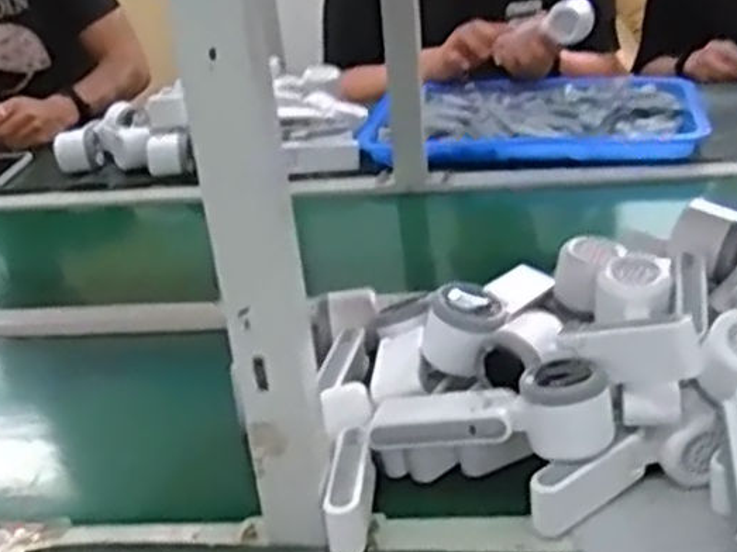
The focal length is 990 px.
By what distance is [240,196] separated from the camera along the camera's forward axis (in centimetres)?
55.7

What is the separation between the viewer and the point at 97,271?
2.329m

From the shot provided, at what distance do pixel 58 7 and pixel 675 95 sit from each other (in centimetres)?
109.4

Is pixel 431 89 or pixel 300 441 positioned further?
pixel 431 89

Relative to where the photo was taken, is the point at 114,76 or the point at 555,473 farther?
the point at 114,76

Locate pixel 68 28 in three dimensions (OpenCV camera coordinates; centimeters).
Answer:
(-53.9, -44.6, 181.6)

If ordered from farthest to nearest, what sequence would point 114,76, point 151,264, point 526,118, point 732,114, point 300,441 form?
point 151,264 → point 114,76 → point 732,114 → point 526,118 → point 300,441

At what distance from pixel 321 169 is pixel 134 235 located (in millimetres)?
1101

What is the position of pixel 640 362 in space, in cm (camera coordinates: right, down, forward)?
(18.2, 5.8, 64.7)

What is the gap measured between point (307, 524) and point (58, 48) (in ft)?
4.566

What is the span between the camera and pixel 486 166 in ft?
4.250

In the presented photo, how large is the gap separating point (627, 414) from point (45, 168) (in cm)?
115.6

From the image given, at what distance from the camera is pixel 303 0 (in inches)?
106.49

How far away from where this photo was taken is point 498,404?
26.32 inches

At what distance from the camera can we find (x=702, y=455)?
653mm

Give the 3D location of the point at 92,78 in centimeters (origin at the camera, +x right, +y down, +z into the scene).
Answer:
(-48.6, -35.0, 177.7)

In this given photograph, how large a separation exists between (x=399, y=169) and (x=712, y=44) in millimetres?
720

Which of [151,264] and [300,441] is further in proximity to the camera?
[151,264]

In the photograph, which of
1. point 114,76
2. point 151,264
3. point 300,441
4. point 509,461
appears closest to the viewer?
point 300,441

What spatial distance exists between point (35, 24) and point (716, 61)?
1.208 meters

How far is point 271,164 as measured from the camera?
1.828 ft

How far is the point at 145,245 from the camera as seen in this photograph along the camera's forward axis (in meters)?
2.338

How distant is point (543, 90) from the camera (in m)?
1.450
